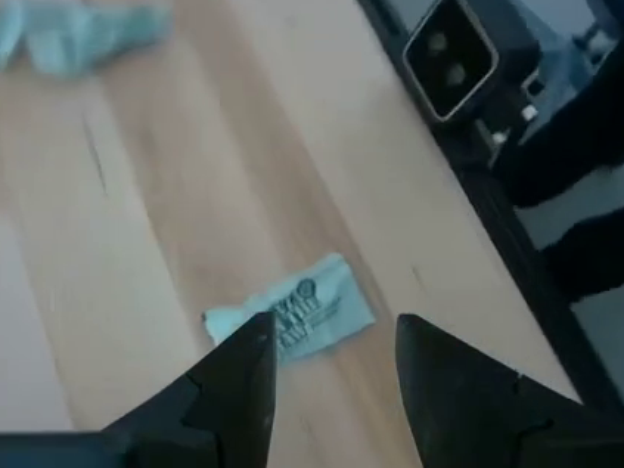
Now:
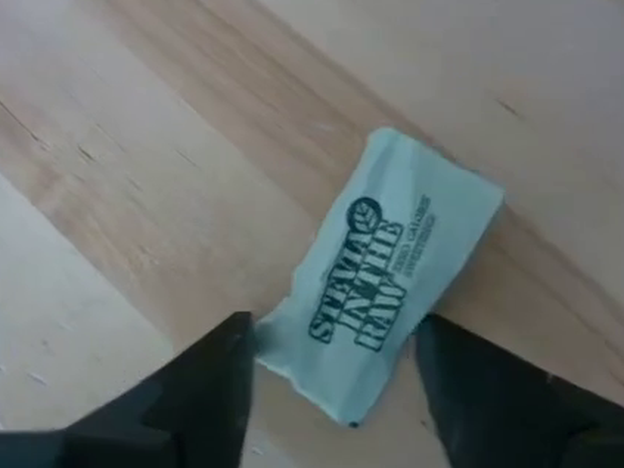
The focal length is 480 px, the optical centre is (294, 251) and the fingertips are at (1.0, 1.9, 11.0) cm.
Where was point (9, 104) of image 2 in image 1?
[159, 145]
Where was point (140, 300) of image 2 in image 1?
[176, 277]
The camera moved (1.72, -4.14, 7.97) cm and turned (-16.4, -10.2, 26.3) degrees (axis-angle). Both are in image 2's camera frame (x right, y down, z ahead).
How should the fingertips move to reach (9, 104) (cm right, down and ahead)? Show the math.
In image 1: (159, 145)
Lens distortion: small
Corrected for the turn = (159, 145) rotated by (16.4, 10.2, -26.3) degrees = (171, 58)
Shift in x = 171 - 9 = 162 px
Pixels from centre = 171 - 294 = -123 px
Depth = (focal length · move right - pixels from centre · move ahead) / shift = (480 · 1.72 - (-123) · 7.97) / 162 = (825.6 - (-980.31)) / 162 = 1805.91 / 162 = 11.1 cm
Right of the camera = (x - centre x) · depth / focal length = (9 - 294) · 11.1 / 480 = -6.6 cm
Down from the camera = (y - centre y) · depth / focal length = (104 - 251) · 11.1 / 480 = -3.4 cm
From the fingertips = (right, down, depth) - fingertips = (-6.6, -3.4, 11.1) - (1.0, 1.9, 11.0) = (-7.6, -5.3, 0.1) cm
Is that point where the fingertips would close? no
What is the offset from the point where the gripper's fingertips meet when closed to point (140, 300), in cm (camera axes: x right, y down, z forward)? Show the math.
In image 1: (176, 277)
Lens distortion: small
Corrected for the turn = (176, 277) rotated by (16.4, 10.2, -26.3) degrees = (253, 174)
Shift in y = 174 - 300 = -126 px
Pixels from centre = 174 - 251 = -77 px
Depth = (focal length · move down - pixels from centre · move ahead) / shift = (480 · (-4.14) - (-77) · 7.97) / (-126) = (-1987.2 - (-613.69)) / (-126) = -1373.51 / (-126) = 10.9 cm
Right of the camera = (x - centre x) · depth / focal length = (140 - 294) · 10.9 / 480 = -3.5 cm
Down from the camera = (y - centre y) · depth / focal length = (300 - 251) · 10.9 / 480 = 1.1 cm
From the fingertips = (right, down, depth) - fingertips = (-3.5, 1.1, 10.9) - (1.0, 1.9, 11.0) = (-4.5, -0.8, -0.1) cm
Is that point where the fingertips would close? maybe
